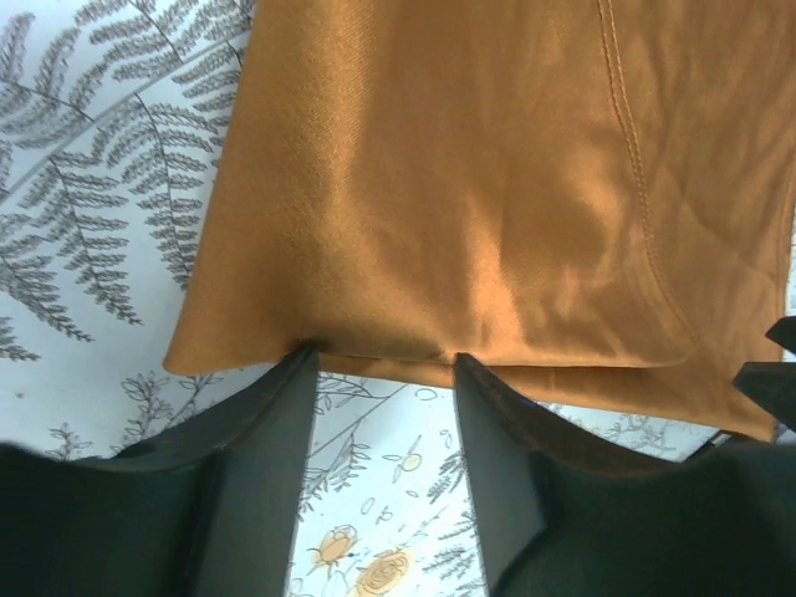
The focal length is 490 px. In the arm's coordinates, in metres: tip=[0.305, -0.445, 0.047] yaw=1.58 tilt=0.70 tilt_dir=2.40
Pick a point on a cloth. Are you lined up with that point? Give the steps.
Cloth: pixel (542, 189)
Where the gripper would land if lowered vertically: (371, 351)
Offset right in the picture: about 0.071 m
Offset up in the picture: about 0.044 m
Picture right, in the arm's axes = (cos(yaw), sin(yaw)) = (cos(1.58), sin(1.58)) = (-0.009, 1.000)
Picture up, in the arm's axes = (-sin(yaw), cos(yaw)) = (-1.000, -0.009)
Move = offset right * picture right + offset up * picture up = 0.071 * (-0.009, 1.000) + 0.044 * (-1.000, -0.009) = (-0.045, 0.071) m
Goal = tip + move = (0.305, -0.445) + (-0.045, 0.071) = (0.260, -0.374) m
Length of the move = sqrt((-0.045)^2 + 0.071^2) = 0.084 m
Lined up (within 0.02 m)? 0.084 >= 0.02, so no
